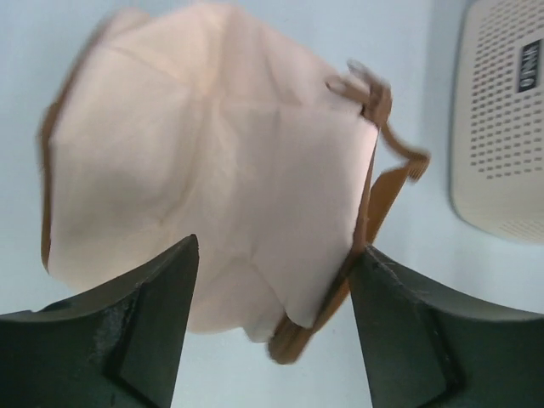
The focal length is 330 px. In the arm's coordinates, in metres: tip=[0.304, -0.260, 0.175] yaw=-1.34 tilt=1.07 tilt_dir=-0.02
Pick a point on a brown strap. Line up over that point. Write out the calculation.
Brown strap: at (291, 337)
Going straight down, the gripper lands at: (195, 248)
Gap right in the image ≈ 0.021 m
Gap up in the image ≈ -0.047 m
Image right, in the arm's axes = (cos(yaw), sin(yaw)) = (cos(-1.34), sin(-1.34)) = (0.229, -0.973)
Image up, in the arm's axes = (-sin(yaw), cos(yaw)) = (0.973, 0.229)
Move = gap right · image right + gap up · image up = 0.021 · (0.229, -0.973) + (-0.047) · (0.973, 0.229) = (-0.041, -0.031) m
New position = tip + move = (0.304, -0.260) + (-0.041, -0.031) = (0.263, -0.291) m
Distance to move = √((-0.041)² + (-0.031)²) = 0.051 m
Lined up before moving (within 0.02 m)? 0.051 ≥ 0.02, so no
